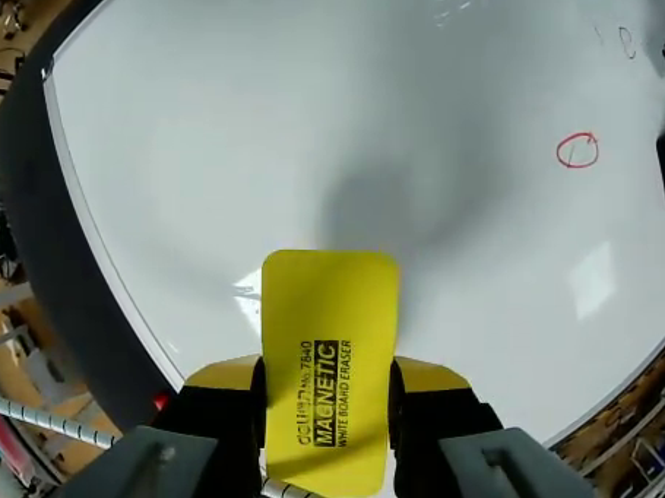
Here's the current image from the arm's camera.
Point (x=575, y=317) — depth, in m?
The camera is 0.182 m from point (x=575, y=317).
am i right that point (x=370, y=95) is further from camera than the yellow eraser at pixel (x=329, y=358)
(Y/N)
Y
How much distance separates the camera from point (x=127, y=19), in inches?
Depth: 6.0 in.
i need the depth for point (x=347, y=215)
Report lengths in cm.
It's 17.8 cm away.
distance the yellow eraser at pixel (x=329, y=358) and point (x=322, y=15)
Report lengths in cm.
Just about 18.9 cm.
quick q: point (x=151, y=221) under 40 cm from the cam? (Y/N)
Y
